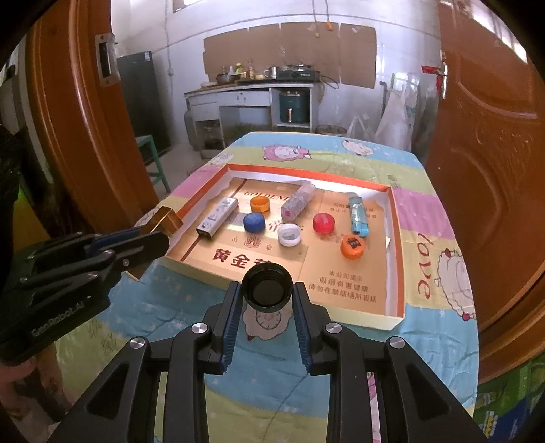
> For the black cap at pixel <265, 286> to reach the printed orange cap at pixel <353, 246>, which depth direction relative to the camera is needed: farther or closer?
farther
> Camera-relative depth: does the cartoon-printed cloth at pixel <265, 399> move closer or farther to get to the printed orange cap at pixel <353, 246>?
farther
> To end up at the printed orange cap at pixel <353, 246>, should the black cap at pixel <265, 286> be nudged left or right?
right
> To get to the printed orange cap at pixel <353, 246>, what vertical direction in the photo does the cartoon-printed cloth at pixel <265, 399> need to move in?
up
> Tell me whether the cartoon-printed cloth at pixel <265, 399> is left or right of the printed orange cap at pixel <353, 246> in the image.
left
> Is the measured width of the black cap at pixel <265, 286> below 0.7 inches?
no
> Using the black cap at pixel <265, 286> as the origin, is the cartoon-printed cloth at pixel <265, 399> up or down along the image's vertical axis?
down
